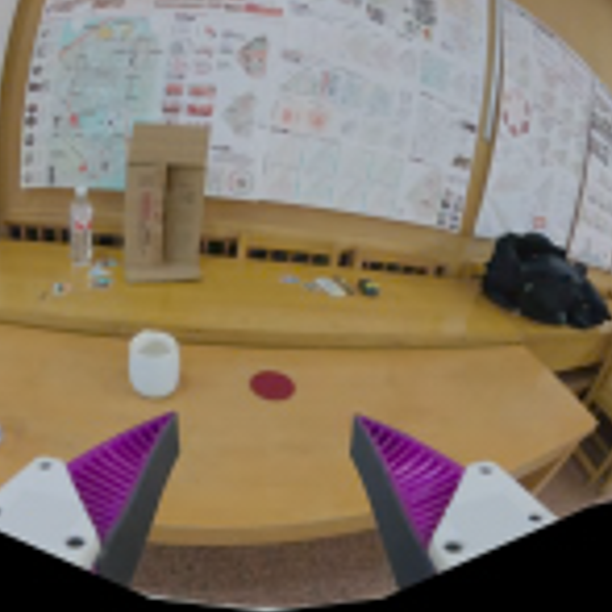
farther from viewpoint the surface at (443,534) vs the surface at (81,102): the surface at (81,102)
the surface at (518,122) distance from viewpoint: 1229 mm
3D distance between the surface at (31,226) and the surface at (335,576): 1607 mm
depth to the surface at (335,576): 965 mm
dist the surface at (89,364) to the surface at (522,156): 1751 mm
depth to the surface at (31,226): 990 mm
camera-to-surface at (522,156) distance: 1311 mm
